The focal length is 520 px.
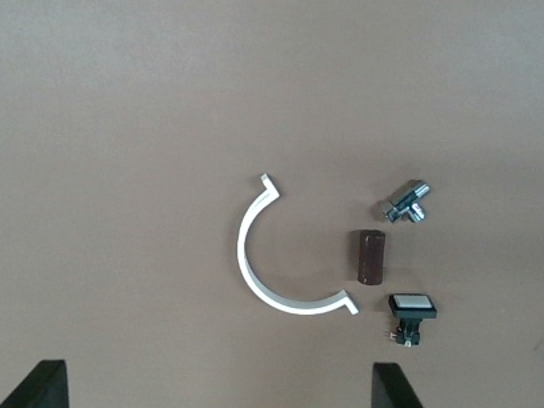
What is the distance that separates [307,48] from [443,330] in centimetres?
38.7

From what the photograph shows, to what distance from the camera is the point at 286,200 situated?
2.031 ft

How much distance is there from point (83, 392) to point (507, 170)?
60.1 cm

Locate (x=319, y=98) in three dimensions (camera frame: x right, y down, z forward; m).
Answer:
(0.054, -0.122, 0.593)

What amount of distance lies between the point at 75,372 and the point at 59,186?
24.7 centimetres

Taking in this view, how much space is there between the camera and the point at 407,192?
1.981 feet

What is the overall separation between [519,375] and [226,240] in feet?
1.373

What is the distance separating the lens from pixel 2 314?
2.109ft

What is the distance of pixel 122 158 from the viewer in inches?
23.72

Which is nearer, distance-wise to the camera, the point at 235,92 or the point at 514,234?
the point at 235,92

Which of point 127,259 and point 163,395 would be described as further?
point 163,395

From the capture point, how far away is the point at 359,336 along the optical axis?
26.03 inches

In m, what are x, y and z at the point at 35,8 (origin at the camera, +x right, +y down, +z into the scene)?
(-0.265, -0.219, 0.562)

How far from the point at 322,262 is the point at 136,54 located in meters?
0.328

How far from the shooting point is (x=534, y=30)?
1.912ft

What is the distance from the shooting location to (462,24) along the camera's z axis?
0.579 meters

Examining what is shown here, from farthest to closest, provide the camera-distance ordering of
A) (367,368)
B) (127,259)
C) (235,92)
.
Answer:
(367,368)
(127,259)
(235,92)

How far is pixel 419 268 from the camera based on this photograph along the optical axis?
0.643 meters

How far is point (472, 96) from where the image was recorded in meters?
0.598

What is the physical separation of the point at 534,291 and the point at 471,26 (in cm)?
33.3

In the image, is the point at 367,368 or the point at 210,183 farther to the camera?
the point at 367,368

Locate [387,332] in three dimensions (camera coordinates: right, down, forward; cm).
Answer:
(14.5, 16.2, 66.1)

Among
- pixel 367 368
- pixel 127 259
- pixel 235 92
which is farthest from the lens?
pixel 367 368
